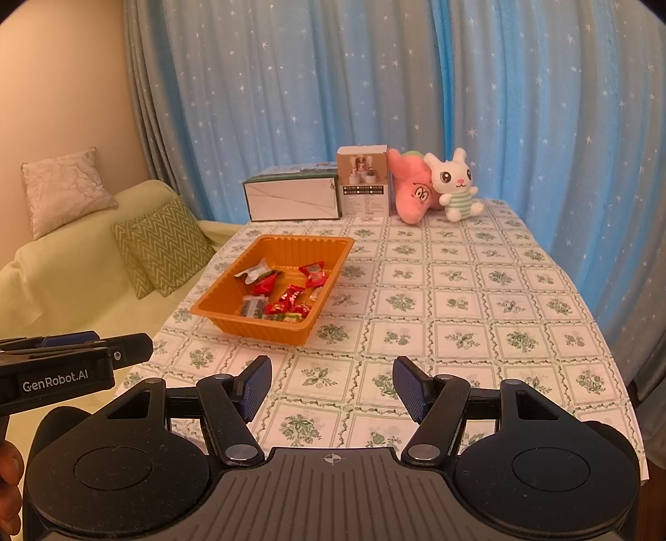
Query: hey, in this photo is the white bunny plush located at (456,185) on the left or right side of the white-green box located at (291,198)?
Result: right
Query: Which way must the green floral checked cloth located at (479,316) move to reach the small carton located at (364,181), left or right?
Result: left
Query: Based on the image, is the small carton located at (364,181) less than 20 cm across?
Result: yes
